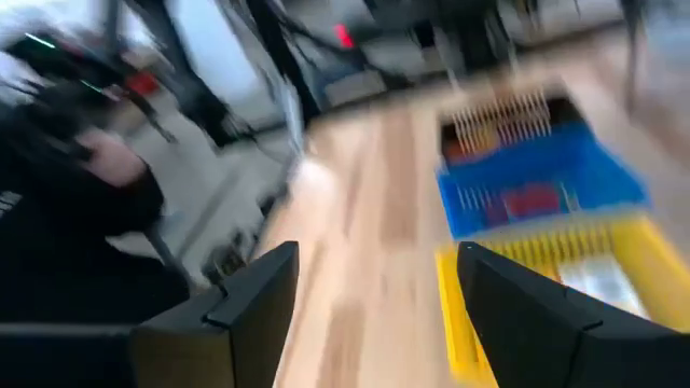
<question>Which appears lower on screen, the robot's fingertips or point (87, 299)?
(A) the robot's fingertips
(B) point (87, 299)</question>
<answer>B</answer>
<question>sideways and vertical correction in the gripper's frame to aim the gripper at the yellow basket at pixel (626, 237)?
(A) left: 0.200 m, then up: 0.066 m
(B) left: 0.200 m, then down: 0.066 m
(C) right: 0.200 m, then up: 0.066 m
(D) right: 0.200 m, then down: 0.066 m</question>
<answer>D</answer>
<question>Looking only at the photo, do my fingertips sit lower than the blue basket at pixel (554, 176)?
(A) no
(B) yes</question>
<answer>B</answer>
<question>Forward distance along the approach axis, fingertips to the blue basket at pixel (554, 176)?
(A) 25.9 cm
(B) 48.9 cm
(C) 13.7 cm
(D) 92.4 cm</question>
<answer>A</answer>
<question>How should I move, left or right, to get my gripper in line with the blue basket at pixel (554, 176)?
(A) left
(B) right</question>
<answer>B</answer>
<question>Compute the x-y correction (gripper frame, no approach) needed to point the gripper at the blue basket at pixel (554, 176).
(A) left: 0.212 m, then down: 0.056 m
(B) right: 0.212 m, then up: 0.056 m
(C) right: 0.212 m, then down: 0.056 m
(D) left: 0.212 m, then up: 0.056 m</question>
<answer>C</answer>
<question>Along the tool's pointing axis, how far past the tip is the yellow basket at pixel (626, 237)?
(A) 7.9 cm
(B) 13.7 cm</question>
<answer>B</answer>
